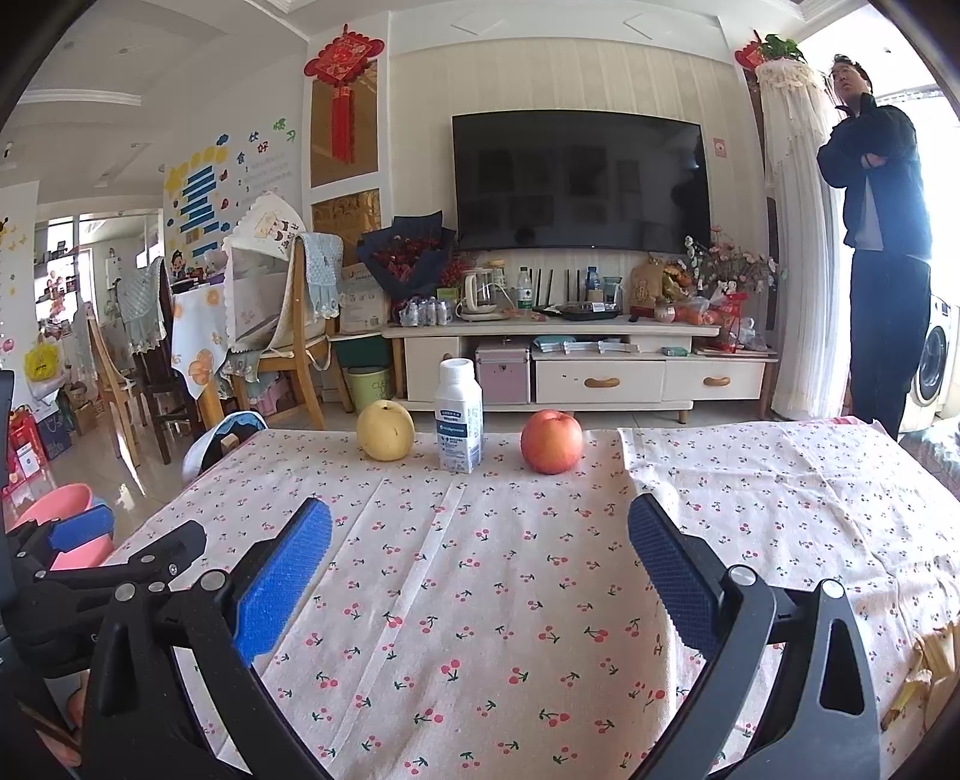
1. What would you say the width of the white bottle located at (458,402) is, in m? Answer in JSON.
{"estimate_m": 0.06}
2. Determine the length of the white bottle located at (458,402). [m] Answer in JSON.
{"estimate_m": 0.14}
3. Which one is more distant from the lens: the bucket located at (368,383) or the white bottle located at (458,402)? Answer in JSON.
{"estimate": "bucket"}
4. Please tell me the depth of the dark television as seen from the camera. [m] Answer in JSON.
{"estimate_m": 1.41}
